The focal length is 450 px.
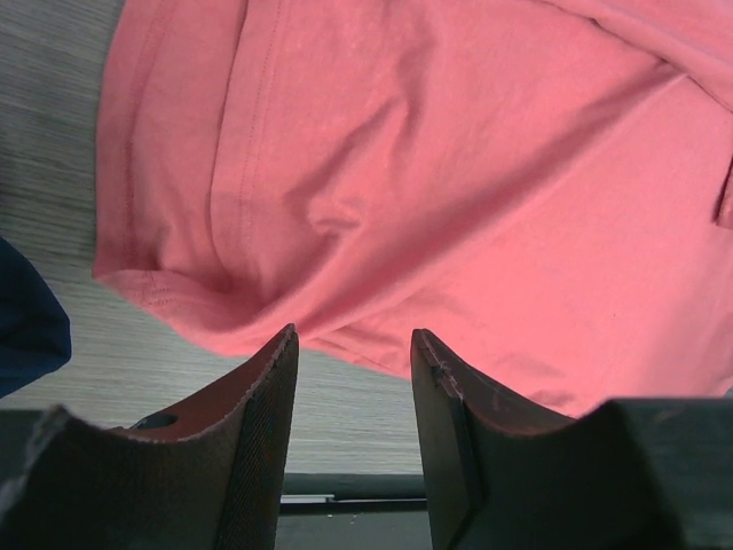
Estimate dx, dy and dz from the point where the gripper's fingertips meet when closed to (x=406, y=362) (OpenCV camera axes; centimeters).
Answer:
(3.1, 4.2, 17.2)

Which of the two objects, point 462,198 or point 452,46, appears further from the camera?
point 462,198

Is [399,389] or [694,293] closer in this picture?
[399,389]

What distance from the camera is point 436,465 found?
0.098 metres

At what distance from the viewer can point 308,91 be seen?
0.240 meters

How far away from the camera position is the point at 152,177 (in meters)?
0.225

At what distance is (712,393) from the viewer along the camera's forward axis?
484 millimetres

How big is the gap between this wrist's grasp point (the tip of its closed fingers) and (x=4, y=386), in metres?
0.125

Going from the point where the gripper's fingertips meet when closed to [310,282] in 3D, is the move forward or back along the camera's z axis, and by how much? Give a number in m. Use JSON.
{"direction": "forward", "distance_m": 0.089}

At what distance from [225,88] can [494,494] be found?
22.6 centimetres

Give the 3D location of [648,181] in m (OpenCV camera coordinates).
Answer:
(0.218, -0.074, 0.345)

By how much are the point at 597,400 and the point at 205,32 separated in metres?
0.422

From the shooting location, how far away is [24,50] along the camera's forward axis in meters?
0.197

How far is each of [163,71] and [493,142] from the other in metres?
0.194

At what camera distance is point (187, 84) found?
221mm

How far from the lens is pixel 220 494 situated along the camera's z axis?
2.46 inches

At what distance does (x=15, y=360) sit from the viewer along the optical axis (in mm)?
154

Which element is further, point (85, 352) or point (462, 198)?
point (462, 198)

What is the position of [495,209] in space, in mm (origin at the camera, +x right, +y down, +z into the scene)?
(81, -43, 285)

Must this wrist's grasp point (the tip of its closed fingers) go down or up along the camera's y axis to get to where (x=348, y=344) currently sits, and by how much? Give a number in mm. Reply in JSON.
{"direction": "down", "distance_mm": 26}

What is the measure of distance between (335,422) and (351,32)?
0.822 feet

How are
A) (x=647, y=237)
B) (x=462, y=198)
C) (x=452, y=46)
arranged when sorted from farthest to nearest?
(x=647, y=237)
(x=462, y=198)
(x=452, y=46)

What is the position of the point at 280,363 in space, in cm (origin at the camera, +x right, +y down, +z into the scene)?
(-2.1, 2.1, 11.0)

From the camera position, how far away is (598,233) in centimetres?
34.5

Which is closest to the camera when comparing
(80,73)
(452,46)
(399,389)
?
(80,73)

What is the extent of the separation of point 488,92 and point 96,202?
230 millimetres

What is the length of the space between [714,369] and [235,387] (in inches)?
21.69
